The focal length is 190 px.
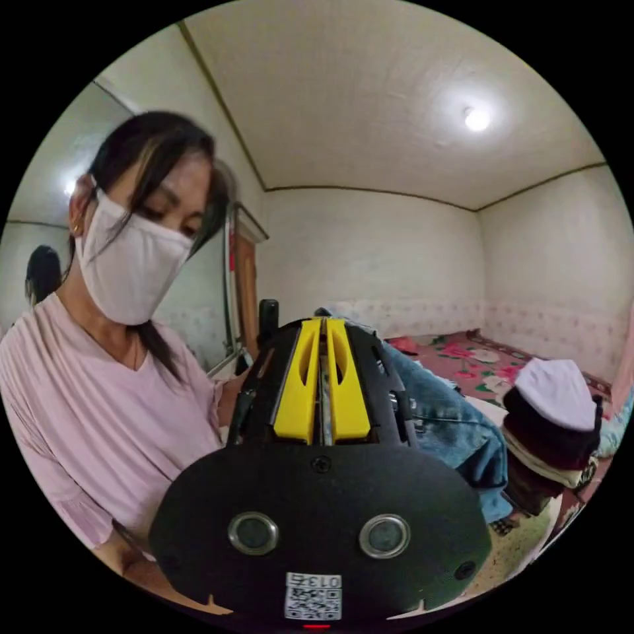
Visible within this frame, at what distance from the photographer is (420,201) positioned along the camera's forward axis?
2115mm

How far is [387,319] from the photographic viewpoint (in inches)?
91.70

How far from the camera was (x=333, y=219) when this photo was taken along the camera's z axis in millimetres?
2189

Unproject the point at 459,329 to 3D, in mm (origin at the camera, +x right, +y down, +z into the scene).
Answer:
(2090, 103, 2323)

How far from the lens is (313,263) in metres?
2.271

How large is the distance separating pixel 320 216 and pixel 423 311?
1.863 meters

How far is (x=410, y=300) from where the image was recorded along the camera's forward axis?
229.4 cm

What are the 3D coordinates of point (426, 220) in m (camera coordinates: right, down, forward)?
(1.528, -1.454, 2.153)

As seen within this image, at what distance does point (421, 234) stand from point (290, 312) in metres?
2.093

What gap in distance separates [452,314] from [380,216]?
5.586 ft

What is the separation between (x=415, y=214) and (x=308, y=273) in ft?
5.697

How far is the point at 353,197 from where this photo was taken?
2.139 m

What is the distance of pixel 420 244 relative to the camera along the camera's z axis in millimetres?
2203

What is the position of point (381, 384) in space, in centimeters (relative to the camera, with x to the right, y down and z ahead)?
(2.7, 2.6, 7.6)

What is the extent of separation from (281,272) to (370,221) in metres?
1.344

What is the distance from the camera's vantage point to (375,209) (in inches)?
84.92

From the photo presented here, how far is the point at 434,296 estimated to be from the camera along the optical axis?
7.486 ft

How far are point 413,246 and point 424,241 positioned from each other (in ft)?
0.642
